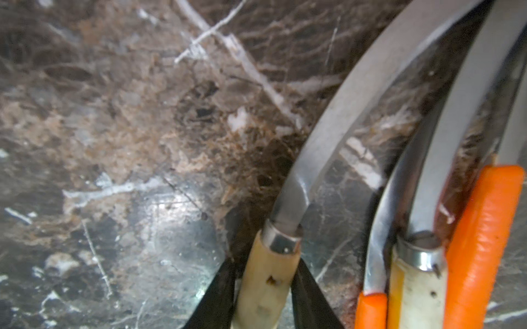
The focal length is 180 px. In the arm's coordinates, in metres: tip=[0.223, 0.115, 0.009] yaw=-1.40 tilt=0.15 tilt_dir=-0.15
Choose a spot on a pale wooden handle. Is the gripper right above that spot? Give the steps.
Pale wooden handle: pixel (271, 267)
Going straight down, the gripper lands at: (263, 268)
Error right in the image ≈ 0.002 m
Error up in the image ≈ 0.019 m
Image right, in the arm's axes = (cos(yaw), sin(yaw)) = (cos(-1.40), sin(-1.40)) = (0.170, -0.985)
Image up, in the arm's axes = (-sin(yaw), cos(yaw)) = (0.985, 0.170)
Move = error right × image right + error up × image up = 0.002 × (0.170, -0.985) + 0.019 × (0.985, 0.170) = (0.019, 0.001) m
New position = tip + move = (0.223, 0.115) + (0.019, 0.001) = (0.242, 0.116) m
Length of the move = √(0.019² + 0.001²) = 0.019 m
Lined up (within 0.02 m)? 0.019 < 0.02, so yes
